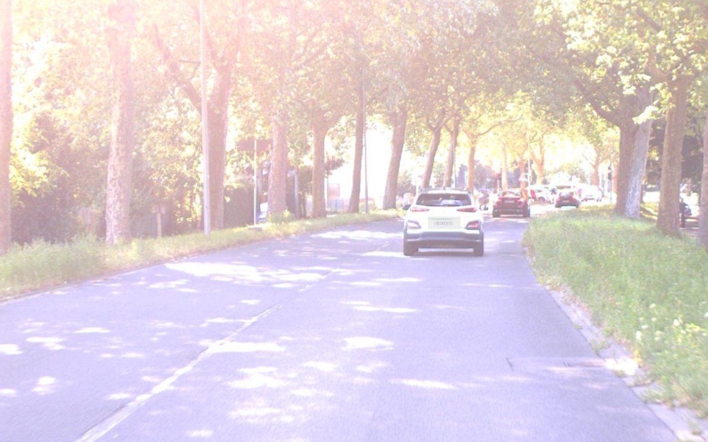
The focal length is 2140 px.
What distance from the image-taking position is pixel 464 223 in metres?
47.4

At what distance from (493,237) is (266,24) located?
69.6 ft

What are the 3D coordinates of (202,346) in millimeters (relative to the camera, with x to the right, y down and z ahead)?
(-1482, 1216, 21015)

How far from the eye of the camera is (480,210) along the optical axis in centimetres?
4752

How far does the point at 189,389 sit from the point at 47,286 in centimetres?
1518

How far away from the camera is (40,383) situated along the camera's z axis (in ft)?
55.9

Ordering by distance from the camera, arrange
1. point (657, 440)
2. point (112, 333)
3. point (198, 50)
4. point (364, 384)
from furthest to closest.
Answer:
point (198, 50) > point (112, 333) > point (364, 384) > point (657, 440)

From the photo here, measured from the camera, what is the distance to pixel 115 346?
20875mm

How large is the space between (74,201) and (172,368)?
49.7 metres

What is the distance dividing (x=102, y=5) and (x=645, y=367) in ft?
96.0

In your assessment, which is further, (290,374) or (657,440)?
(290,374)

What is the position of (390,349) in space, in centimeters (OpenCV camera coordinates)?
(36, 124, 2085)

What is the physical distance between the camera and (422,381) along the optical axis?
17.3m

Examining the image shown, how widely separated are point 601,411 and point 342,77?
6357cm

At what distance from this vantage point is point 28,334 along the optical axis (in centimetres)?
2247

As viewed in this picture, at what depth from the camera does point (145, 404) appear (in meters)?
15.4

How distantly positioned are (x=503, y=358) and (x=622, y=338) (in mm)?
2321

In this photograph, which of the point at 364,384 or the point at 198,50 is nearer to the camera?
the point at 364,384

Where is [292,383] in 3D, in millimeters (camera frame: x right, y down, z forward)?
(-492, 1292, 17142)

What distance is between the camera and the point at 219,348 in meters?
20.9

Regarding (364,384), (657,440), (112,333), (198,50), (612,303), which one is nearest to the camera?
(657,440)

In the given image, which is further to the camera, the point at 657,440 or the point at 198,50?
the point at 198,50

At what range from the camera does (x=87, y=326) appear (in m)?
23.7
